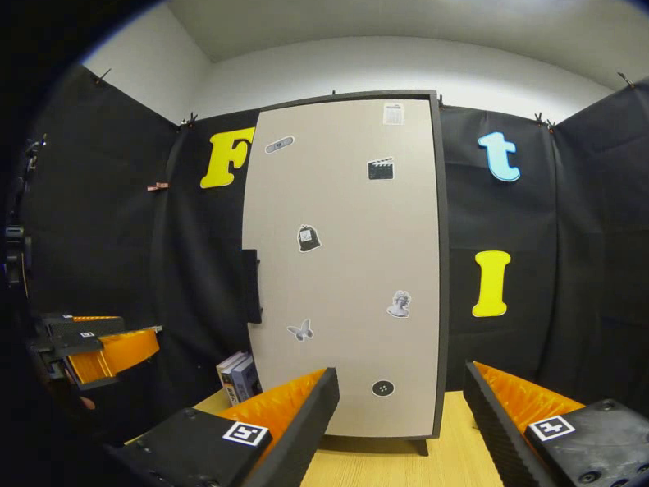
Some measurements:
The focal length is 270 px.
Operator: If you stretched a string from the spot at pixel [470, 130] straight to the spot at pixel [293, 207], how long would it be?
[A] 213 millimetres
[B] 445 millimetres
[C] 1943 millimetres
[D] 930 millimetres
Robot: D
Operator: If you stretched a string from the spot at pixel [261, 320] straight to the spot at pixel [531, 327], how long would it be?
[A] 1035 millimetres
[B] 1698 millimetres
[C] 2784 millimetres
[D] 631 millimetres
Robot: A
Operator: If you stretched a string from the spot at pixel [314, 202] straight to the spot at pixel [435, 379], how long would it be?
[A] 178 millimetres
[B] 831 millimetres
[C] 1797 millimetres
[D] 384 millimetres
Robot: D
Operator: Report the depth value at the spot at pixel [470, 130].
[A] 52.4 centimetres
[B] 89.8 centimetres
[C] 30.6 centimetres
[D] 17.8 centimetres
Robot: B
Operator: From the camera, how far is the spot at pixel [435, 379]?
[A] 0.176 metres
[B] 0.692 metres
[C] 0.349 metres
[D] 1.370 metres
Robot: C
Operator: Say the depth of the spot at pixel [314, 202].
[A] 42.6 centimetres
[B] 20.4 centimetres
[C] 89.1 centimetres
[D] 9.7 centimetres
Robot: A
